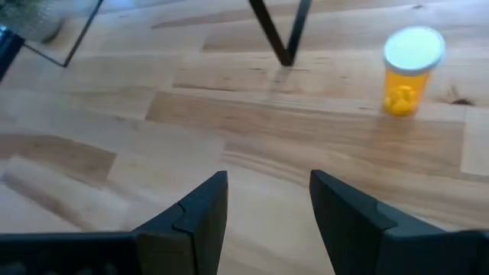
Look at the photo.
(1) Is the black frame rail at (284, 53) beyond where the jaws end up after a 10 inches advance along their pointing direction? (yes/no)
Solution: No.
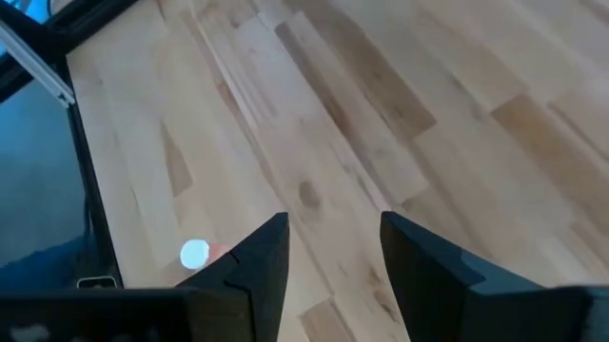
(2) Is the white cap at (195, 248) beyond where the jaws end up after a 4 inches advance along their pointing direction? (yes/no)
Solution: Yes.
